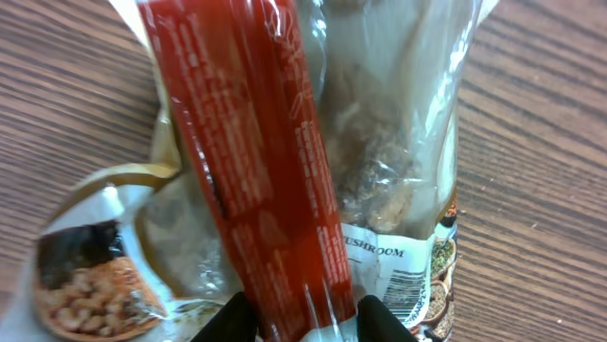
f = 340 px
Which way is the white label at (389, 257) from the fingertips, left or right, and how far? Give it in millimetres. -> right 22
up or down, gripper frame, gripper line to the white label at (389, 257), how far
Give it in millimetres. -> up 14
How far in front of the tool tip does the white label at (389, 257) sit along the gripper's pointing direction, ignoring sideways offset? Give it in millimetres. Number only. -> 6
